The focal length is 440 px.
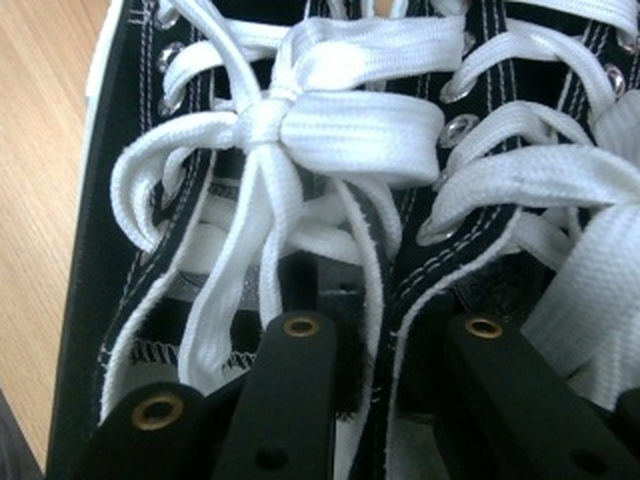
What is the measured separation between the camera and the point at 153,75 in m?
0.112

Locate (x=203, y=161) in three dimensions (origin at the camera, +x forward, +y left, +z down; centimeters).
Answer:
(10.6, 2.8, -1.9)

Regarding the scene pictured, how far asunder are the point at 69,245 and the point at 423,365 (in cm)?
18.5

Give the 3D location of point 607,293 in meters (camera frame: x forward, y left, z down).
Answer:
(0.075, -0.050, 0.009)

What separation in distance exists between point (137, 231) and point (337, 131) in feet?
0.177

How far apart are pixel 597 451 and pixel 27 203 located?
23.8cm

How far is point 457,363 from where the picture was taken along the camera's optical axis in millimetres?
69

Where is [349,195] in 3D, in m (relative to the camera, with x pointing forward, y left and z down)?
(0.089, -0.006, -0.009)

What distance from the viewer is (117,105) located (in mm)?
107

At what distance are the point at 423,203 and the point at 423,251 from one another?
0.035 feet

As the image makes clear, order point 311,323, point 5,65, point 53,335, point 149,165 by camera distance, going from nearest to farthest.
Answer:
point 311,323 < point 149,165 < point 53,335 < point 5,65

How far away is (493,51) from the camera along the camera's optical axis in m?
0.099

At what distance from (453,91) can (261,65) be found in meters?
0.049

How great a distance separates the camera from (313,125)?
0.268ft

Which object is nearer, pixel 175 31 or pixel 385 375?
pixel 385 375

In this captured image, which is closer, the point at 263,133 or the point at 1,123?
the point at 263,133

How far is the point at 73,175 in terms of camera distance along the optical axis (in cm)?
21.0

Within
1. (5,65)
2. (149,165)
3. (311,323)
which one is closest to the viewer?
(311,323)

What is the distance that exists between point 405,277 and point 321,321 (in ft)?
0.076

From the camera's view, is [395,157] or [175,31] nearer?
[395,157]

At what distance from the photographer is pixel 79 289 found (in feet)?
0.341

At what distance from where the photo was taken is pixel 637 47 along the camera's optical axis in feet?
0.343

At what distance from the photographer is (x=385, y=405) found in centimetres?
8.3
